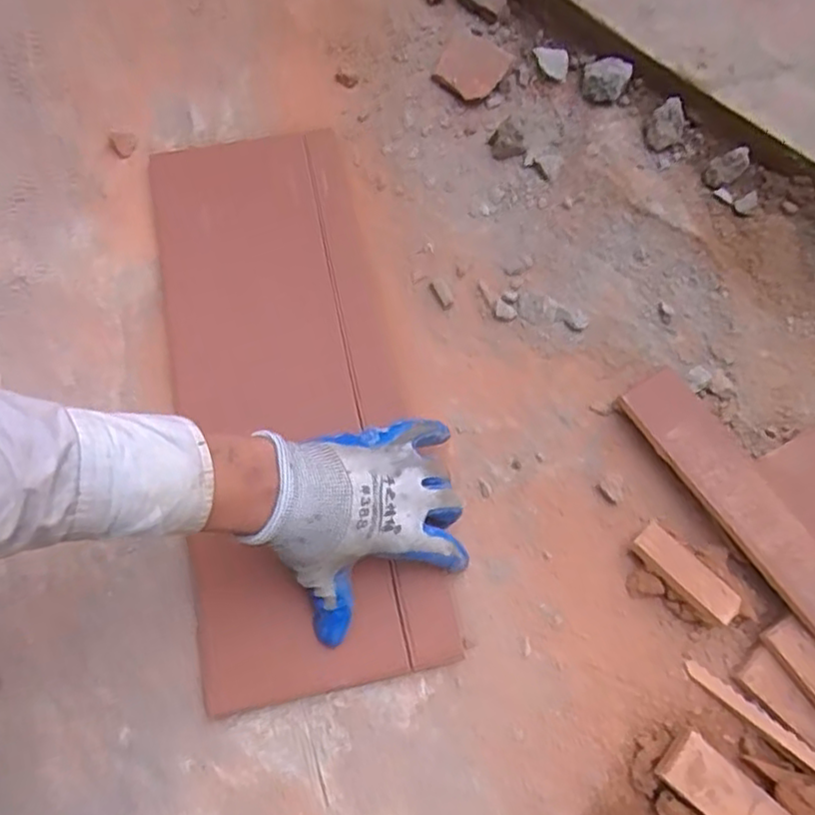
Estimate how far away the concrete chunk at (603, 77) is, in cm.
68.0
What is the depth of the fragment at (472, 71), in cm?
70.3
